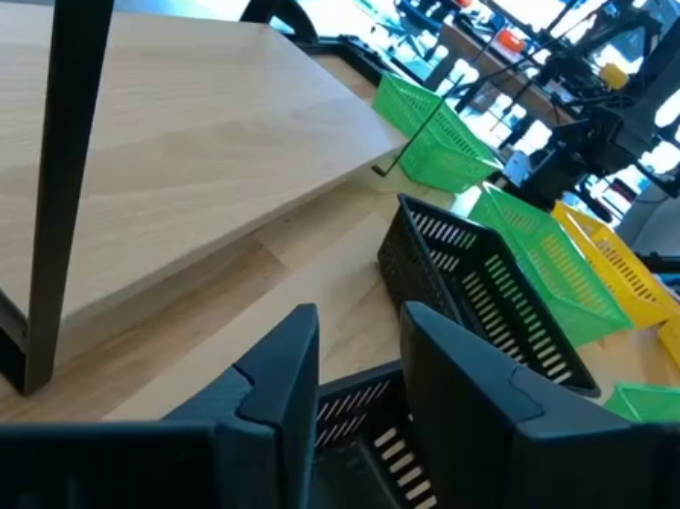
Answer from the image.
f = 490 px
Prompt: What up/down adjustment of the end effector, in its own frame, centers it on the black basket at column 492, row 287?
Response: down 11.7 cm

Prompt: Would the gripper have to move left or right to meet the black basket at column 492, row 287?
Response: right

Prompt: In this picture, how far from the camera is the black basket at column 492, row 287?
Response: about 40.0 cm

